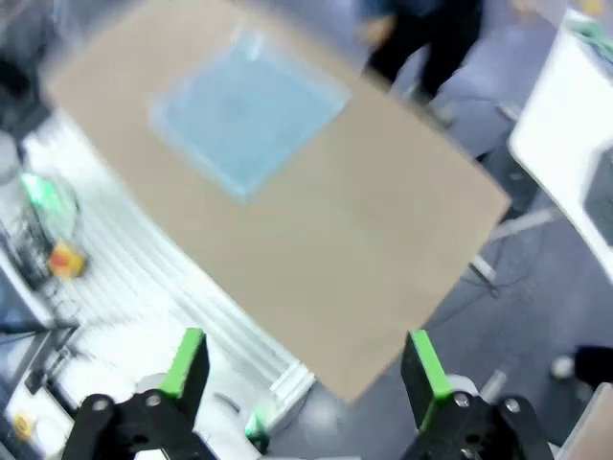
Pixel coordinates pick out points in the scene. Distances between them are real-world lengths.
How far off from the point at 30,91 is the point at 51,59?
0.253 metres

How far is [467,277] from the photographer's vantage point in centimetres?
162.6

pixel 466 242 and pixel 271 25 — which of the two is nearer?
pixel 466 242

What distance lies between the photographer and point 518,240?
5.532 ft

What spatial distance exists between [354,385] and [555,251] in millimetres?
1751

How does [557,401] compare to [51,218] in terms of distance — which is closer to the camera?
[51,218]

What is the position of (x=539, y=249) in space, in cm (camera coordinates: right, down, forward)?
(133.3, 6.8, 169.0)

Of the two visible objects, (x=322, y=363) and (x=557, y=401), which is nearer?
(x=322, y=363)

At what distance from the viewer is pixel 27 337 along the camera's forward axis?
0.646m

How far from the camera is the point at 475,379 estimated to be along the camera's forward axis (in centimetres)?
154.2

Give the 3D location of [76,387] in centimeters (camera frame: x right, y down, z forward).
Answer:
(-59.5, 38.5, 69.2)

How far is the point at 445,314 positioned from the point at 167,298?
1320 millimetres

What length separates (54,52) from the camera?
1710 millimetres

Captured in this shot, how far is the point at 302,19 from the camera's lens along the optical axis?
72.63 inches

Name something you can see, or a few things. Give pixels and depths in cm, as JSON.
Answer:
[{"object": "towel", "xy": [250, 115], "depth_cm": 71.8}]

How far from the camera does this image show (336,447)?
1459 millimetres

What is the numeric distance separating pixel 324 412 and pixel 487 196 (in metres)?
1.225

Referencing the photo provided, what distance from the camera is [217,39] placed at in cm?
75.7
